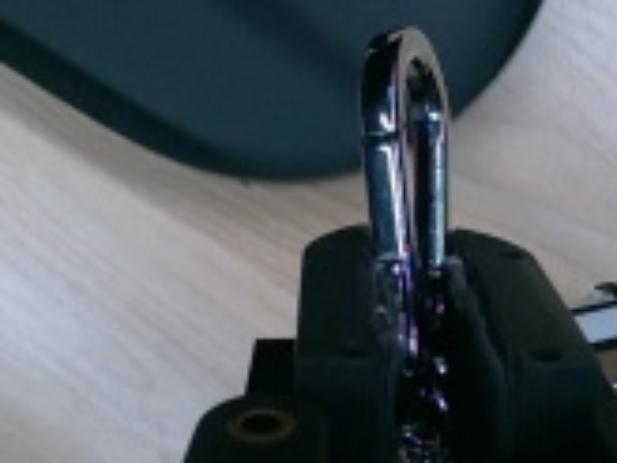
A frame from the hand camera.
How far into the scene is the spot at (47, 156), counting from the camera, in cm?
roughly 25.1 cm

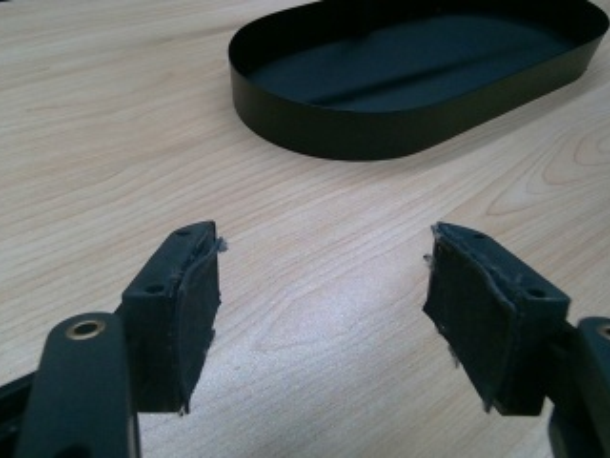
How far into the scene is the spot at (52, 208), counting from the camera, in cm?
roughly 19.5 cm

